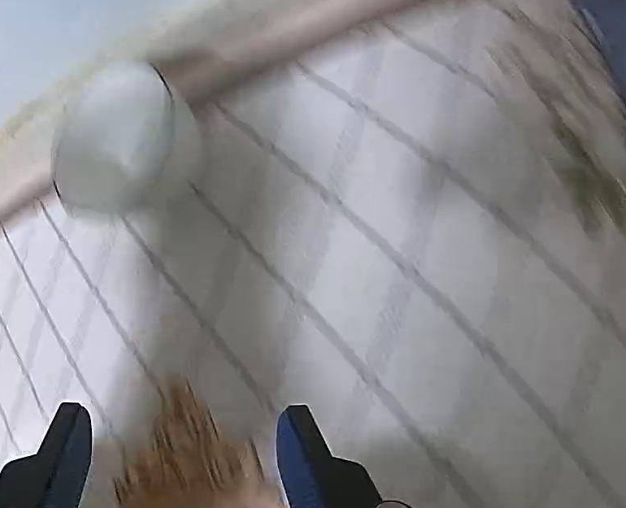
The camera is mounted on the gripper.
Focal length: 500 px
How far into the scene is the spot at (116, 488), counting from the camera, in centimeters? 32.4 centimeters.
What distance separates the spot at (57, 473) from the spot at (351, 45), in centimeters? 30.0 centimeters.
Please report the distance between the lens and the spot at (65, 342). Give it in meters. 0.368 meters.
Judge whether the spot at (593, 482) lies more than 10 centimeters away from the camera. Yes.
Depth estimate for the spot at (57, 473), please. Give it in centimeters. 8.0 centimeters.
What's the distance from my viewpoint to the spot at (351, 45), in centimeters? 31.0 centimeters.
